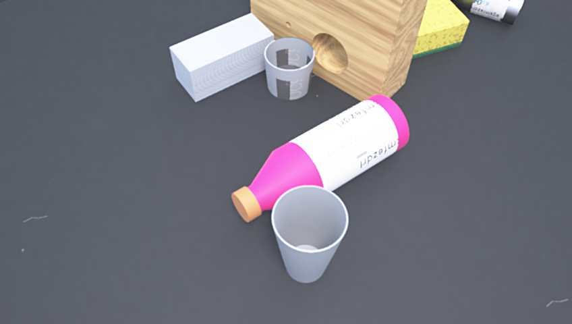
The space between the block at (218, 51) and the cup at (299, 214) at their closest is 21 cm.
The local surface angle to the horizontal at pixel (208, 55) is 0°.
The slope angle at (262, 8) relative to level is 90°.
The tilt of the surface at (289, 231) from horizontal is 82°.
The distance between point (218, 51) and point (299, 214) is 22 cm.
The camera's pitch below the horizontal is 54°.
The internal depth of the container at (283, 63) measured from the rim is 4 cm.
